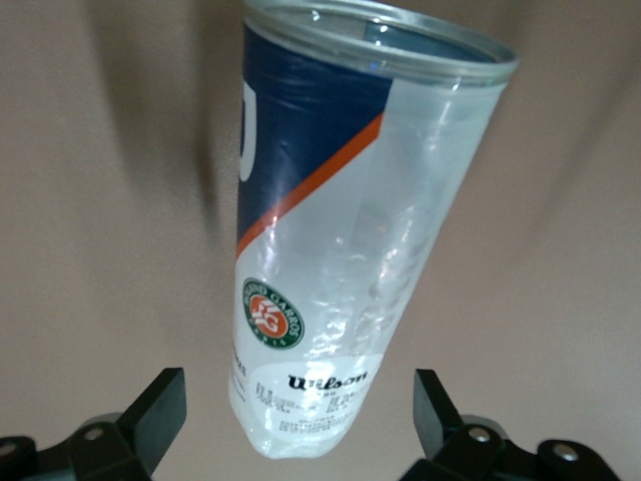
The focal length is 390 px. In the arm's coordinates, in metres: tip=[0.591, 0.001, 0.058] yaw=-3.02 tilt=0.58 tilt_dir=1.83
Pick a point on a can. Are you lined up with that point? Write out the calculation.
Can: pixel (371, 97)
Spot straight below the gripper: (299, 391)
Offset right in the image ≈ 0.022 m
Offset up in the image ≈ 0.123 m
Image right, in the arm's axes = (cos(yaw), sin(yaw)) = (cos(-3.02), sin(-3.02)) = (-0.993, -0.121)
Image up, in the arm's axes = (-sin(yaw), cos(yaw)) = (0.121, -0.993)
Move = offset right × image right + offset up × image up = 0.022 × (-0.993, -0.121) + 0.123 × (0.121, -0.993) = (-0.007, -0.125) m
Goal = tip + move = (0.591, 0.001) + (-0.007, -0.125) = (0.584, -0.124) m
Length of the move = √((-0.007)² + (-0.125)²) = 0.125 m
Lined up (within 0.02 m)? 0.125 ≥ 0.02, so no
